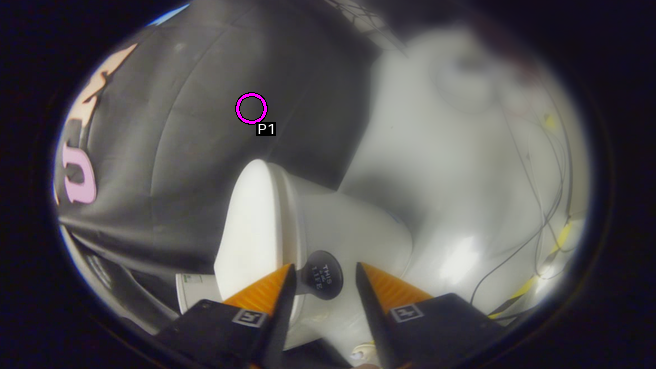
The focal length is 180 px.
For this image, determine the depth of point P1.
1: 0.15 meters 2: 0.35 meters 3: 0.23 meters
2

